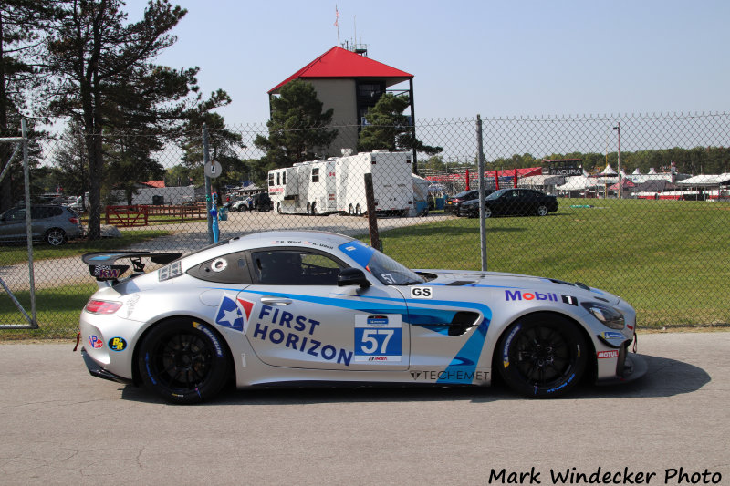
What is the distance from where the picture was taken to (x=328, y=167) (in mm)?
31875

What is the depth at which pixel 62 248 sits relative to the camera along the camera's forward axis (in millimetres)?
21875

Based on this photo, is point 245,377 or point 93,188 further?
point 93,188

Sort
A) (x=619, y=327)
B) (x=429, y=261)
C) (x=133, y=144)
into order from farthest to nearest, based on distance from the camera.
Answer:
(x=429, y=261), (x=133, y=144), (x=619, y=327)

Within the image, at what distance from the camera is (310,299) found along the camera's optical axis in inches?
202

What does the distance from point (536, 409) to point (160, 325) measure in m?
2.90

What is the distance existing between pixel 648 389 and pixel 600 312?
29.9 inches

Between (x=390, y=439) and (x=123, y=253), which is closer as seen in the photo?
(x=390, y=439)

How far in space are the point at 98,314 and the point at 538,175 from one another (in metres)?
41.9

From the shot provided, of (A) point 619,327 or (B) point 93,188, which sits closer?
(A) point 619,327

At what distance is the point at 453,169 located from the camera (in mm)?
10156

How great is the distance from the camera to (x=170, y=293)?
5.27 metres

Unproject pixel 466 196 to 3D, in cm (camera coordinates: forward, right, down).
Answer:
(3133, 479, -219)

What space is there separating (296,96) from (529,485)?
53142 mm

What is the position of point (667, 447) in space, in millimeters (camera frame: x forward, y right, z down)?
(3957, 1798, 1215)

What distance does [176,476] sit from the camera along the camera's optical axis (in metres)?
3.77

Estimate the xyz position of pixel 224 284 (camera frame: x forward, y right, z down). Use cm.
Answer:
(530, -112, 33)

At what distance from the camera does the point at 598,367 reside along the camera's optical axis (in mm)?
4996

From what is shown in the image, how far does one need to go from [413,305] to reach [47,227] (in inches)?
848

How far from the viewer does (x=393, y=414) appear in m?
4.77

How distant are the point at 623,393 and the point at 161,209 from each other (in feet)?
101

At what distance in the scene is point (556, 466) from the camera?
3.74 metres

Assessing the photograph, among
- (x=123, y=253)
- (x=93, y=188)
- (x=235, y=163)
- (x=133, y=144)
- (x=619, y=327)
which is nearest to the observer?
(x=619, y=327)
